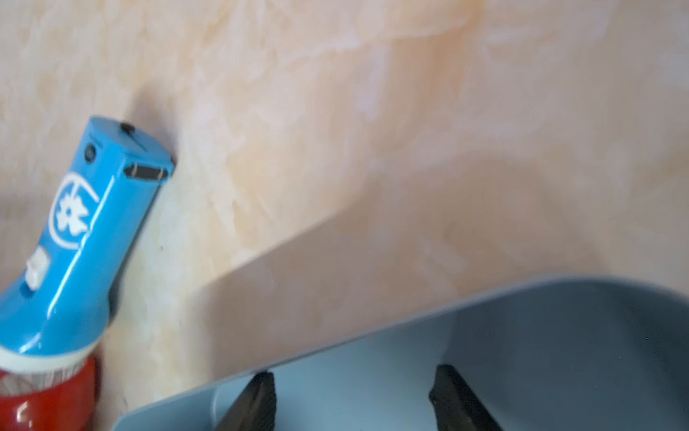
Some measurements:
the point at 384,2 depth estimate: 0.113m
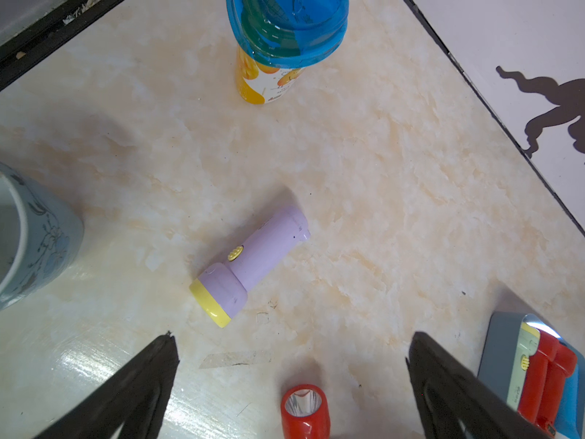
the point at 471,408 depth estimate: 0.069m
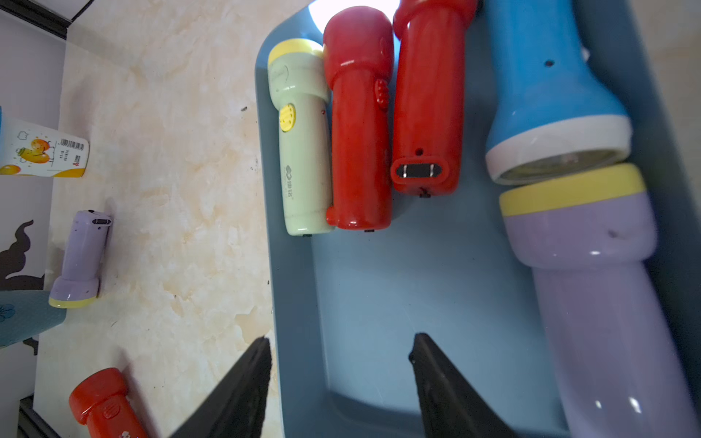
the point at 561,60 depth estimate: 0.103m
